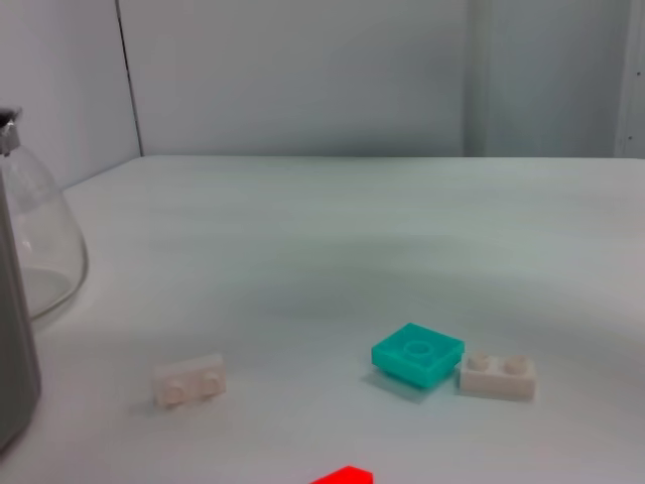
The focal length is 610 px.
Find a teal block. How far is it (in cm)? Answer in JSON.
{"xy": [417, 353], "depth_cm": 28.7}
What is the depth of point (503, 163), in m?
0.632
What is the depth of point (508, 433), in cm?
24.5
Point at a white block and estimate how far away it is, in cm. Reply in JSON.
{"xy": [497, 375], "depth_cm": 26.7}
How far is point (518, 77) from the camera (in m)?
0.676
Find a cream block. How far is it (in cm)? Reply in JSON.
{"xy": [188, 381], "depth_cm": 27.5}
